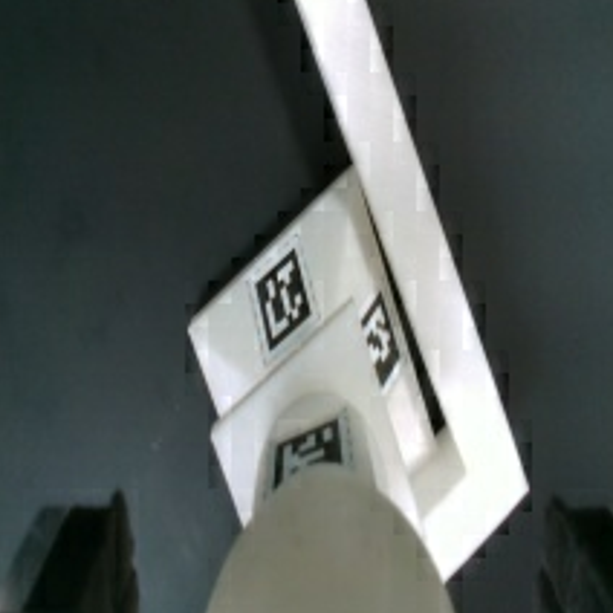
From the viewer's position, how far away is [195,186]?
20.9cm

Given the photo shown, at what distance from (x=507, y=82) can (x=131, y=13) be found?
16.6 cm

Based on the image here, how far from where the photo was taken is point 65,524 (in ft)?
0.256

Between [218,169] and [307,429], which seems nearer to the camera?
[307,429]

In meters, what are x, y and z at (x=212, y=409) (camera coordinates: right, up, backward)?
(-0.046, -0.028, -0.224)

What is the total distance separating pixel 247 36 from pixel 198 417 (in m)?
0.104

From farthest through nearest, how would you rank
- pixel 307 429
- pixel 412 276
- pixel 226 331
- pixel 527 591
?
1. pixel 527 591
2. pixel 226 331
3. pixel 412 276
4. pixel 307 429

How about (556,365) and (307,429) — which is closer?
(307,429)

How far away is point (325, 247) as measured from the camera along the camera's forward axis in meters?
0.196

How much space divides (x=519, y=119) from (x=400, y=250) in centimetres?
7.1

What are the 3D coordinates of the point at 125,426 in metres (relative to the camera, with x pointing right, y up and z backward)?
(-0.089, -0.033, -0.224)

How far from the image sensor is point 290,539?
0.093 meters

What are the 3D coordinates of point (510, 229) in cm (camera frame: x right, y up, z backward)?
(9.5, 2.0, -21.3)

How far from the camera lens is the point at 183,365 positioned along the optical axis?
220 mm

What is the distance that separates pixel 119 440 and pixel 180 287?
54mm

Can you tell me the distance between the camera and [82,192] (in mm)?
209

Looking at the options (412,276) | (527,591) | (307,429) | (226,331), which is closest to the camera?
(307,429)

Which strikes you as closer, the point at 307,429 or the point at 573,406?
the point at 307,429

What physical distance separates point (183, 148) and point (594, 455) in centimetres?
21.6

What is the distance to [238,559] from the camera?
0.097m

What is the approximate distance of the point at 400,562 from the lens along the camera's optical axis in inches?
3.62

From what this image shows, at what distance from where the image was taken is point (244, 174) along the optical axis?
20.8 cm

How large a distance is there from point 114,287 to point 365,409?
128 millimetres
